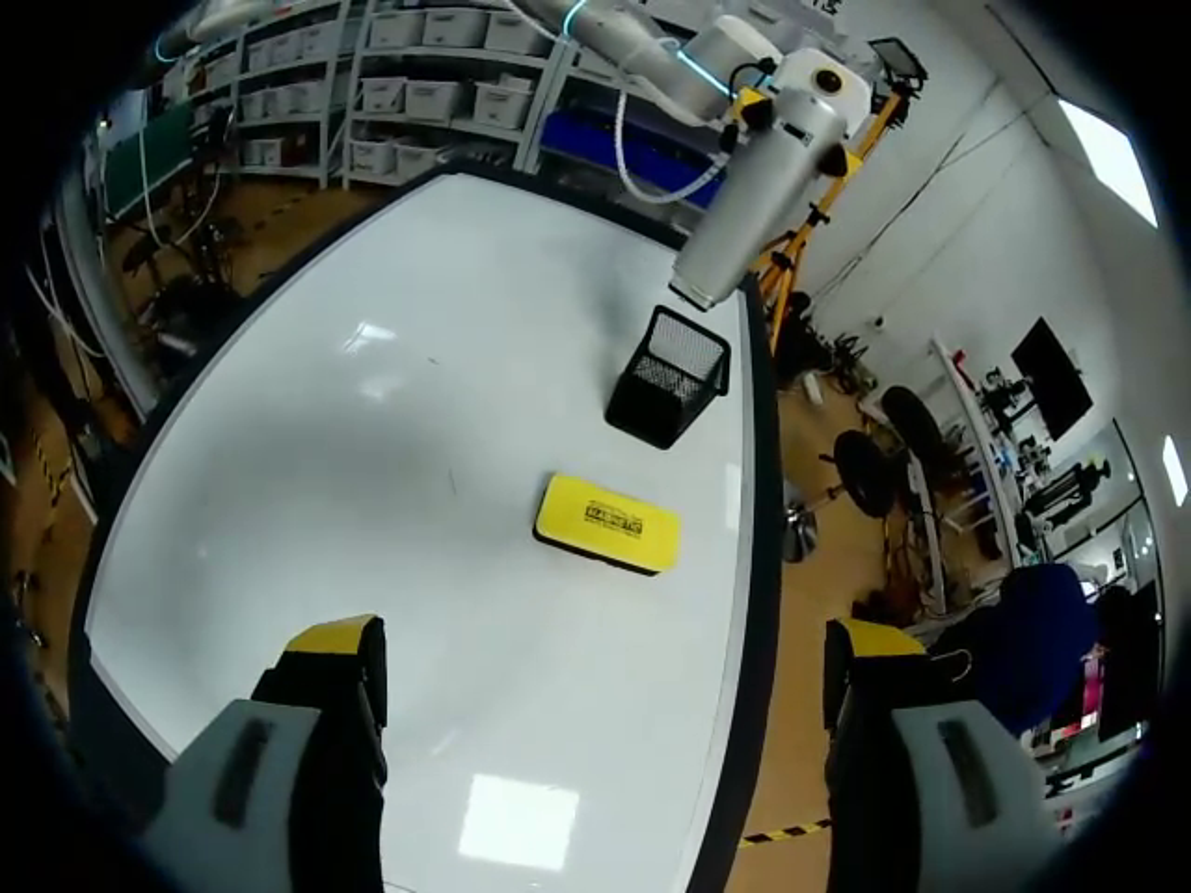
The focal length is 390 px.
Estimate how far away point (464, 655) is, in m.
0.231
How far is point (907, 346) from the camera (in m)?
2.271
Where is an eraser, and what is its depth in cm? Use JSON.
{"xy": [609, 523], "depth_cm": 29.1}
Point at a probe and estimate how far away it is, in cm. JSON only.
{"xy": [730, 231], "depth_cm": 22.5}
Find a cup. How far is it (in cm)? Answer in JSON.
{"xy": [670, 378], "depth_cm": 30.5}
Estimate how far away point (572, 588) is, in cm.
28.1
